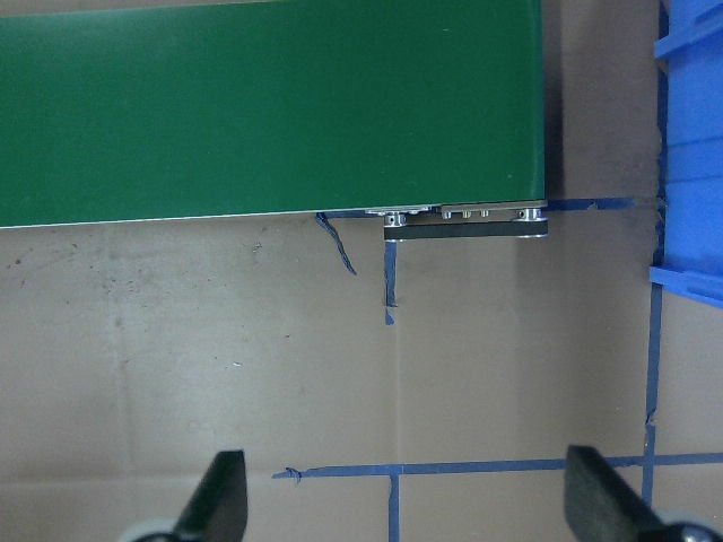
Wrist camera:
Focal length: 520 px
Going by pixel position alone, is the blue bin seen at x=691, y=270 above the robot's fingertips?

Yes.

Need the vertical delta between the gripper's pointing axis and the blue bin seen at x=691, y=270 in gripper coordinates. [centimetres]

3.5 centimeters up.

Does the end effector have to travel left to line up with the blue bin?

No.

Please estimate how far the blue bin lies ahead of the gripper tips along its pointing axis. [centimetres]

25.4 centimeters.

